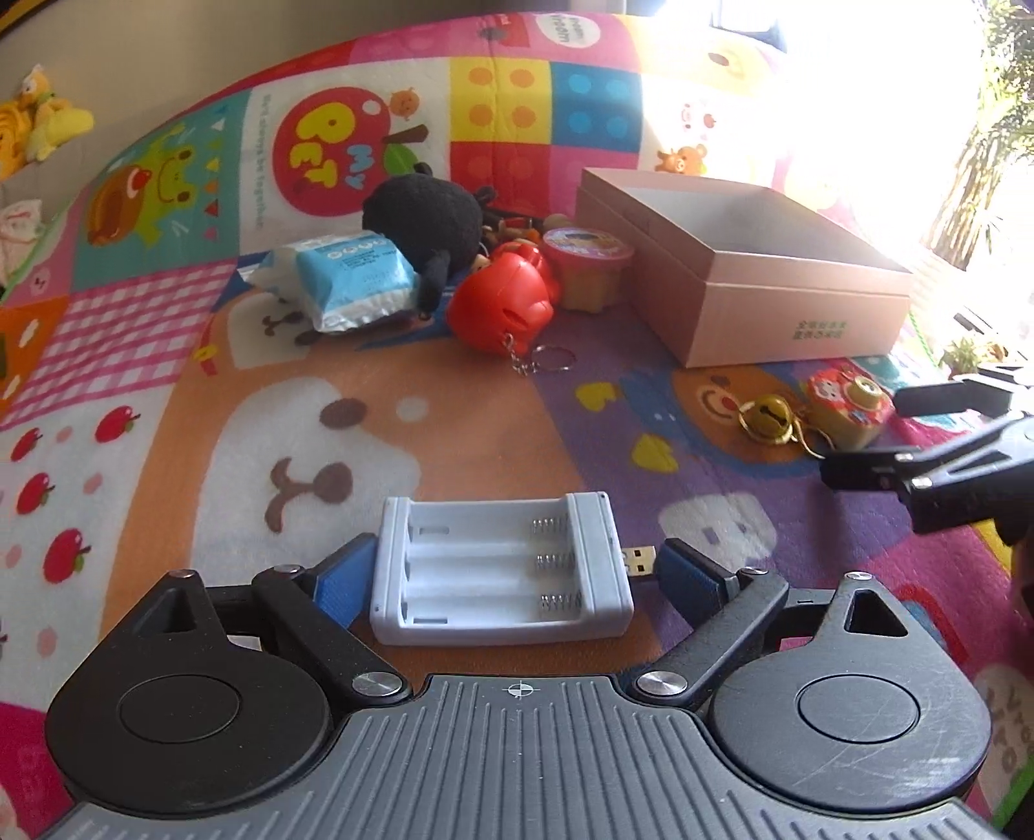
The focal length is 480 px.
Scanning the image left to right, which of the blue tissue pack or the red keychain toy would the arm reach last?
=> the red keychain toy
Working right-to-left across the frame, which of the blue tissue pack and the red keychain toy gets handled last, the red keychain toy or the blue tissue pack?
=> the blue tissue pack
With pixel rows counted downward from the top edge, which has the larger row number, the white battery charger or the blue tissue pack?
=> the white battery charger
